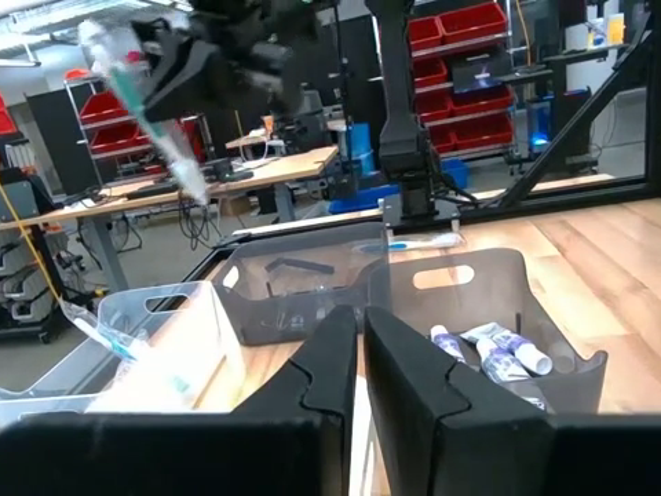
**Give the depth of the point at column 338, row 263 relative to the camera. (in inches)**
26.5 in

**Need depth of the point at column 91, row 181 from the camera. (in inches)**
196.2 in

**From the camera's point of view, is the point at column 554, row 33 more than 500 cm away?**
no

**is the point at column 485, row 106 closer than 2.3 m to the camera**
no

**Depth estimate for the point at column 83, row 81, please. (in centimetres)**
475.4 cm

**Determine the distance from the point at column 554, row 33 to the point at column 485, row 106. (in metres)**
0.731 m

